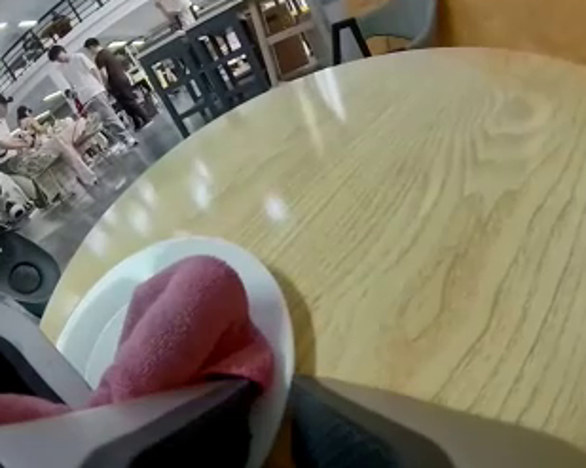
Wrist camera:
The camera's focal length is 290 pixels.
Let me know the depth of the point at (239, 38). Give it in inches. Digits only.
76.9

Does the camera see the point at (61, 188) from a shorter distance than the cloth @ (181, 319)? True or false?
False.

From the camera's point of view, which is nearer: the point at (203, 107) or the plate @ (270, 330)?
plate @ (270, 330)

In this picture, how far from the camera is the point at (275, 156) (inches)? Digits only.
10.2

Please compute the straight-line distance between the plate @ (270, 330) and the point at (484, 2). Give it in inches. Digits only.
43.2

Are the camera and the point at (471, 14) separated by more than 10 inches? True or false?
True.

